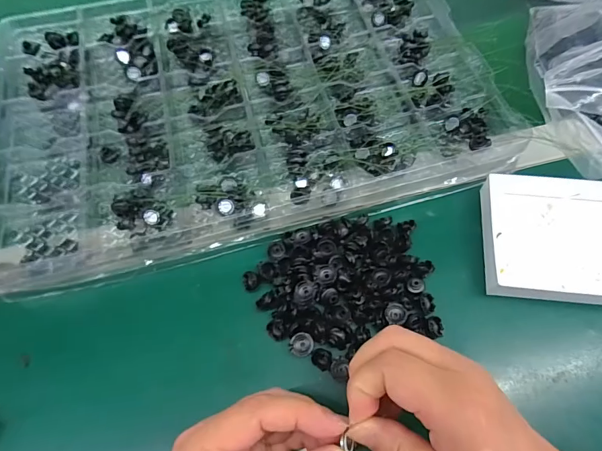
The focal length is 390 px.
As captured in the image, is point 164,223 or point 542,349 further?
point 164,223

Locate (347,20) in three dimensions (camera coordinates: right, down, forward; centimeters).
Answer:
(5.4, -21.9, 42.7)

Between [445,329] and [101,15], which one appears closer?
[445,329]

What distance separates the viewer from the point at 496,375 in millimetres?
263

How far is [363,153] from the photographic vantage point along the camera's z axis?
0.330 metres

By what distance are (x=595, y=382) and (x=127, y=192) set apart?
1.263 feet

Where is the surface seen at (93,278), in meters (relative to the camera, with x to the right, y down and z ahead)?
(-0.163, 0.044, 0.329)

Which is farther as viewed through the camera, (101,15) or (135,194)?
(101,15)

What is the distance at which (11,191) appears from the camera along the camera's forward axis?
1.160ft

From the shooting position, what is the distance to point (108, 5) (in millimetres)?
450

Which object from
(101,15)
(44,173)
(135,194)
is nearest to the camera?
(135,194)

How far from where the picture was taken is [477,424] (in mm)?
149

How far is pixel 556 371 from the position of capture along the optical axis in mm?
257

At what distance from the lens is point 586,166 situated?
315mm

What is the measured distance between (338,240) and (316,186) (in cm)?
5.1

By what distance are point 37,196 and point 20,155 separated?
5.1 cm

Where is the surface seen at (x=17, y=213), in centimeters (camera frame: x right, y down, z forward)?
(-22.4, -0.8, 34.1)

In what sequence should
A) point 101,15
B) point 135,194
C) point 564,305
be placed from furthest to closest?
point 101,15
point 135,194
point 564,305

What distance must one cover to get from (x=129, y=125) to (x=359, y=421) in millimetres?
323

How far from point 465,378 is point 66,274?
301 mm

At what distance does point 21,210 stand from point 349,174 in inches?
10.57

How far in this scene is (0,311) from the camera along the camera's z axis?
0.327m

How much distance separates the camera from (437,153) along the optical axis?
33.5cm
